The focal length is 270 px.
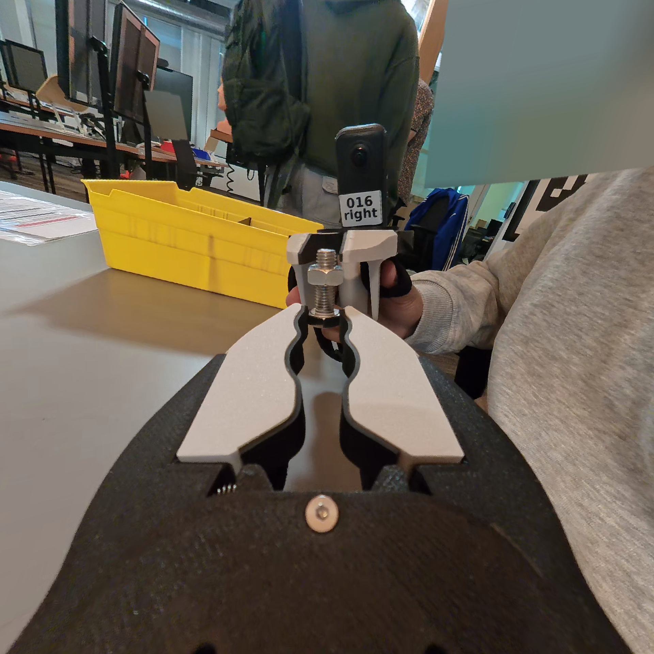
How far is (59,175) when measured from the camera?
154.04 inches

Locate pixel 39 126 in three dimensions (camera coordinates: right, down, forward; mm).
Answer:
(-1848, -1284, 1761)

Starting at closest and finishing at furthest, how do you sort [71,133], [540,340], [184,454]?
[184,454] → [540,340] → [71,133]

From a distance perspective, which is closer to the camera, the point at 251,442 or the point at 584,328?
the point at 251,442

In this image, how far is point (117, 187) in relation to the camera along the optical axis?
357 mm

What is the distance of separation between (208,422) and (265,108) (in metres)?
0.97

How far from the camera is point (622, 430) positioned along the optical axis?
0.16 meters

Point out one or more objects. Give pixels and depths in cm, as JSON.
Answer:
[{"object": "green jacket", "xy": [318, 88], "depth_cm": 75.8}, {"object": "yellow bin", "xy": [184, 241], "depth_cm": 33.9}, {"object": "grey bench", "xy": [88, 372], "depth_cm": 21.1}, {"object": "silver bolt", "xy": [323, 282], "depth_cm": 12.4}]

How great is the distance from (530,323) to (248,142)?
911 millimetres

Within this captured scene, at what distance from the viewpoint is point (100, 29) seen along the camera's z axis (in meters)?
0.81

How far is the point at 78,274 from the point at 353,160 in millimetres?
346

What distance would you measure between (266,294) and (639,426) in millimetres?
358

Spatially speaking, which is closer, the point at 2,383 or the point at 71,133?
the point at 2,383

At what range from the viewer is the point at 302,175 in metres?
0.87

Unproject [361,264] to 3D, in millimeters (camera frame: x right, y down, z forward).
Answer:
(23, -42, 183)

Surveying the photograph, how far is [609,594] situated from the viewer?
0.12 metres

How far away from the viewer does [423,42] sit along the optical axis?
217.1 centimetres

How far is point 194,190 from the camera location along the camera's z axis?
0.49 m
